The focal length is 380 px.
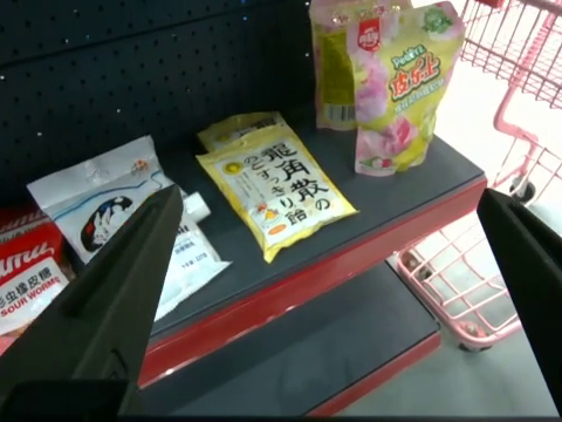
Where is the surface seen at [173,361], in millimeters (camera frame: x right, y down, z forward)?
(-109, 155, 398)

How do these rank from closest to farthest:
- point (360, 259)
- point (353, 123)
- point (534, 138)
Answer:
point (360, 259) → point (353, 123) → point (534, 138)

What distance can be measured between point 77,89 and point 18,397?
490mm

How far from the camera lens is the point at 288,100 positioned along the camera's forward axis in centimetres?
63.2

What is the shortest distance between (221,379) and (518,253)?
0.725 m

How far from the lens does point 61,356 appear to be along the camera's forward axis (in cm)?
7.0

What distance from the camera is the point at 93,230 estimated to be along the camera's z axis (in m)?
0.417

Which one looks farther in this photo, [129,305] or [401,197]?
[401,197]

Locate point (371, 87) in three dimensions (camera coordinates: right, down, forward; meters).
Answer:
(0.104, -0.141, 0.436)

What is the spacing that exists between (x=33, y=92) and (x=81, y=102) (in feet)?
0.160

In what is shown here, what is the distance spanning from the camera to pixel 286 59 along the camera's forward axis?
0.583 m

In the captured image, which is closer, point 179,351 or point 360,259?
point 179,351

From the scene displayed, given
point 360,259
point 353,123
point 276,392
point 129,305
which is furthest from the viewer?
point 276,392

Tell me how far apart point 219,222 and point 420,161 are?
29.3 cm

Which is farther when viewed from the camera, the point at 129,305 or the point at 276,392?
the point at 276,392

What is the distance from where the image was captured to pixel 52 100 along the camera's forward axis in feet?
1.536

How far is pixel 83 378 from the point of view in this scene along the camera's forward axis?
6.9cm

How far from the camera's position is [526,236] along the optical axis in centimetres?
9.5

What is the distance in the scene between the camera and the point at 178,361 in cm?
40.1

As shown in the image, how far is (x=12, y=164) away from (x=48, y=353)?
51.8 cm

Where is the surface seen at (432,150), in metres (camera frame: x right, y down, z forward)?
(0.225, -0.089, 0.558)

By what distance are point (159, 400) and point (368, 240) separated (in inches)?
20.32

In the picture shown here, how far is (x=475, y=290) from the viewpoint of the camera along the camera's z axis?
949mm
